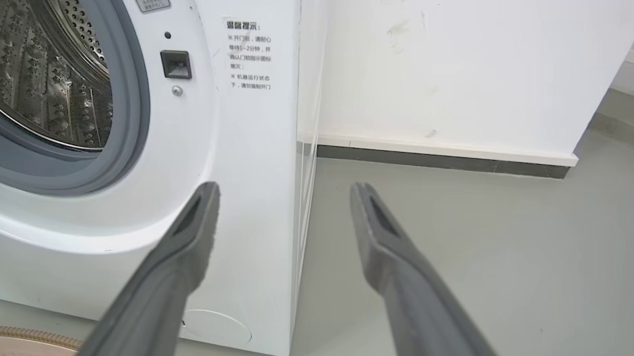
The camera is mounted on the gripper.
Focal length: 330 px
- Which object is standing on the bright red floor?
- The floor is grey rather than red, and a white washing machine is standing on it.
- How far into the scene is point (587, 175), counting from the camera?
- 96.8 cm
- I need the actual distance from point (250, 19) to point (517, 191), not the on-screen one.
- 90.0 cm
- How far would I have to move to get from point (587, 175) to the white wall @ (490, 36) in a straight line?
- 52.6 cm
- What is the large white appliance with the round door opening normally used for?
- Washing clothes
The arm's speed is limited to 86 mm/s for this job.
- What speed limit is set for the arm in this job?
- 86 mm/s
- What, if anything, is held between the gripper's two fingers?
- Nothing is held between the gripper's fingers.
